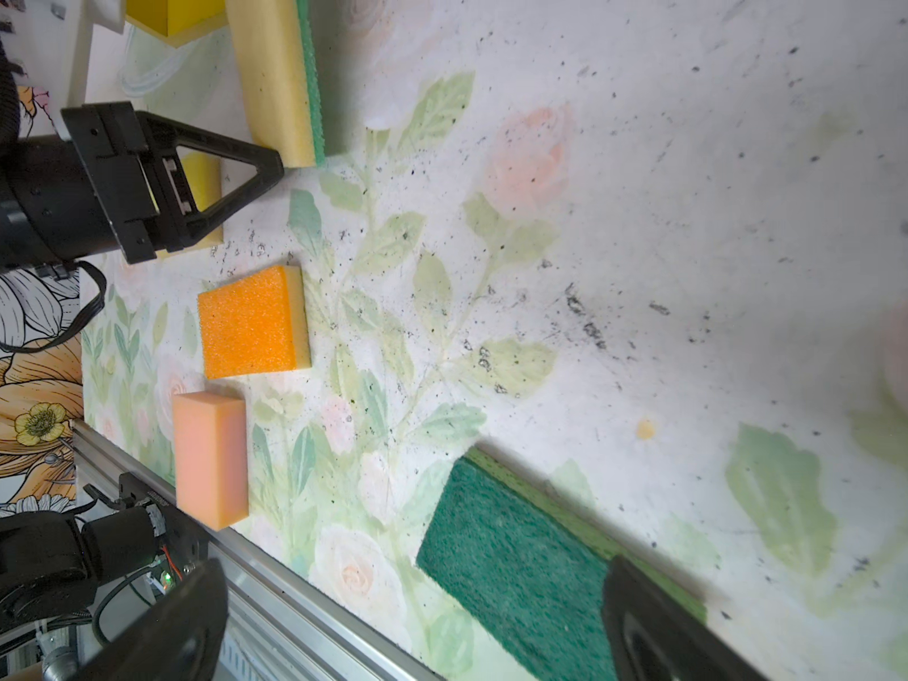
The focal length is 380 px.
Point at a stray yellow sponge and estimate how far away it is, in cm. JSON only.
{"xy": [252, 313], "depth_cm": 28.6}
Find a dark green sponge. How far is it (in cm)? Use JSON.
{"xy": [521, 561], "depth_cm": 18.2}
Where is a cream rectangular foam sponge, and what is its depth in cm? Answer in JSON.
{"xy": [210, 417], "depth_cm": 31.6}
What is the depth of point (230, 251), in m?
0.33
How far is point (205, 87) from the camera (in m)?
0.34
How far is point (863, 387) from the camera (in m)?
0.13
